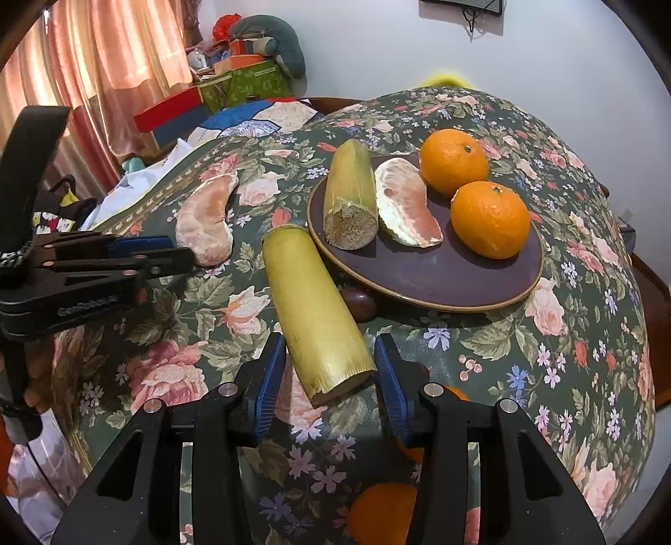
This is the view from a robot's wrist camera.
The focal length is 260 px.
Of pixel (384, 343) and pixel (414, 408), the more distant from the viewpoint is pixel (384, 343).
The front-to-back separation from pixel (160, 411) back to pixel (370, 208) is 3.3 inches.
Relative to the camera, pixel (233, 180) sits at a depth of 8.6 inches.
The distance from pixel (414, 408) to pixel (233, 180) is 9.0 inches.
